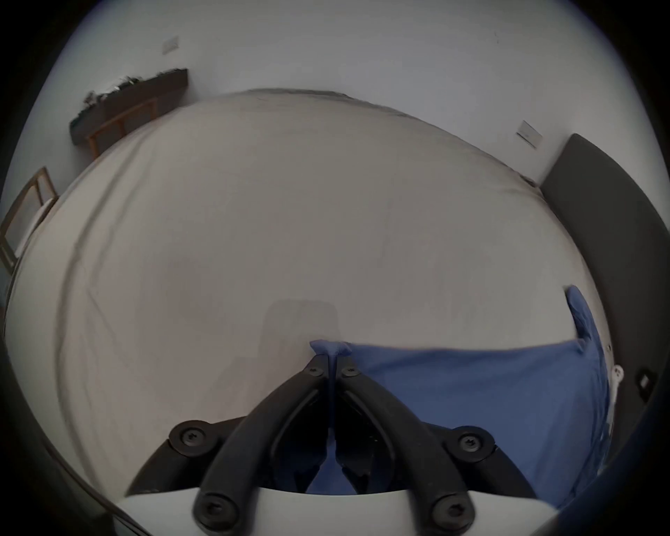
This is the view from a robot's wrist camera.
How far back from the lens is the spot at (248, 189), in centimeters? No need to be exact. 20
Depth estimate for the spot at (318, 271), please. (in centimeters) No need to be exact. 16
At what distance from the camera does the spot at (249, 154) appear, in centimeters? No need to be exact. 26
Is the spot at (283, 330) at less than 30 centimeters from the camera? Reply YES or NO. YES
How far does the spot at (186, 191) lie from the point of view of this shot, in centimeters? No need to be exact. 19
